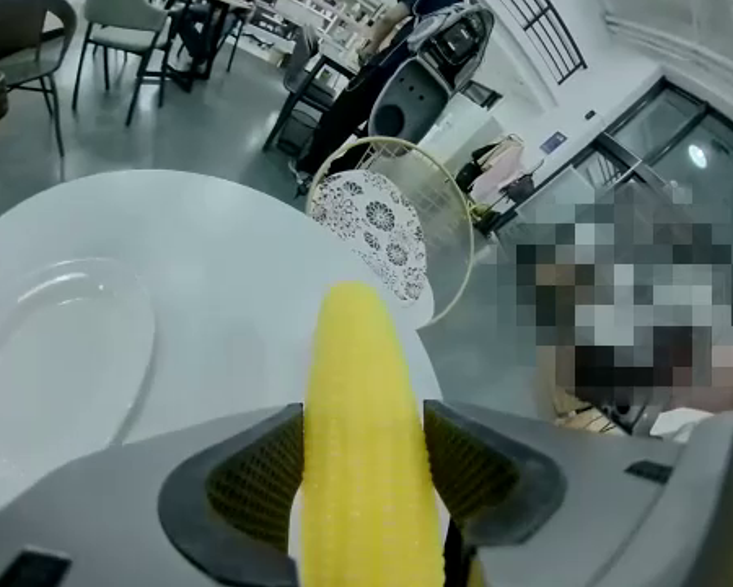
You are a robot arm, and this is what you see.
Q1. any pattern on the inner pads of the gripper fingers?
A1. Yes, the dark inner pads have a fine grid-like texture.

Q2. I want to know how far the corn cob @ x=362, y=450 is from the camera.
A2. 3.3 in

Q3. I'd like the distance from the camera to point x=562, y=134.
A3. 120.2 in

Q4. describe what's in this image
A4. A gripper holds a yellow corn cob upright by a round white table with a plate on it, in a room with chairs, a basket-like item with a floral print, a person in dark clothes in the background and a pixelated area on the right.

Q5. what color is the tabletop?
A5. white

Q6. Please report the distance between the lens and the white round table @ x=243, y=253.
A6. 9.0 in

